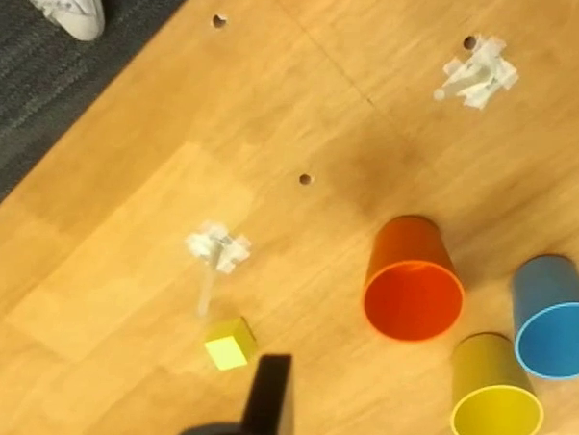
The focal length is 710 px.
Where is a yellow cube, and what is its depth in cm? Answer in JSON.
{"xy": [231, 343], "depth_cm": 62.5}
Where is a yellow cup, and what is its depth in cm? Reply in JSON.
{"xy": [500, 412], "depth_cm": 63.4}
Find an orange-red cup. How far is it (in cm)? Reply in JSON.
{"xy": [415, 290], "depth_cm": 57.1}
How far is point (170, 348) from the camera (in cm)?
67.0
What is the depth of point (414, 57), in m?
0.500
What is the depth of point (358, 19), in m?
0.485
